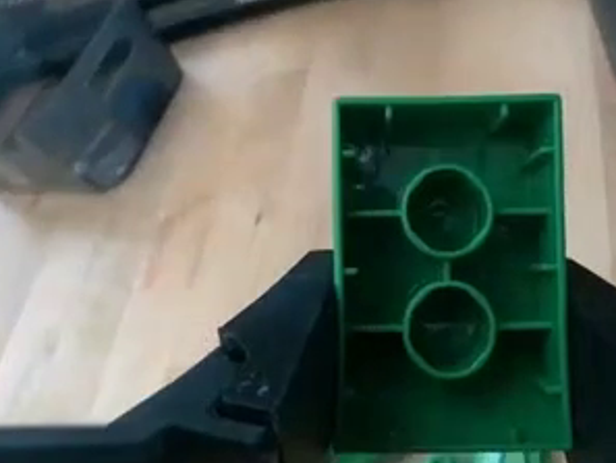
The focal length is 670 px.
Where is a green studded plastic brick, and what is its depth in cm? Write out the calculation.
Position in the image: (449, 160)
Endpoints: (452, 98), (452, 449)
Size in the image = 449 - 98 = 351 px
Real size ≈ 4.6 cm
Distance = focal length · real size / size in the image = 670 · 4.6 / 351 = 8.8 cm
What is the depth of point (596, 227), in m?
0.310
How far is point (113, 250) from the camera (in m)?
0.444
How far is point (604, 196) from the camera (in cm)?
31.8
